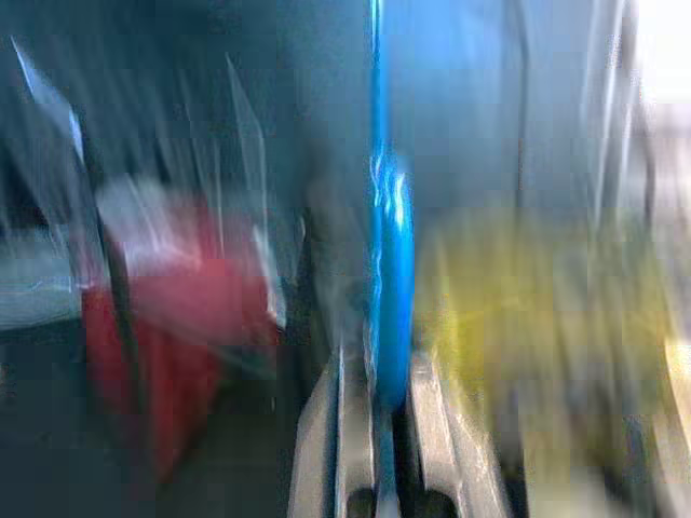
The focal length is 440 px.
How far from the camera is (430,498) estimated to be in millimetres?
66

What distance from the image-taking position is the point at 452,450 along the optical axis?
0.07 m

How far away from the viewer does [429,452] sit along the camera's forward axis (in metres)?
0.07

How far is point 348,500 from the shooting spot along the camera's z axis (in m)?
0.07

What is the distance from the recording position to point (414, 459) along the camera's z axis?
0.231 ft

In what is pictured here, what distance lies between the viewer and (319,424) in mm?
77

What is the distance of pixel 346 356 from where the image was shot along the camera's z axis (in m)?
0.09
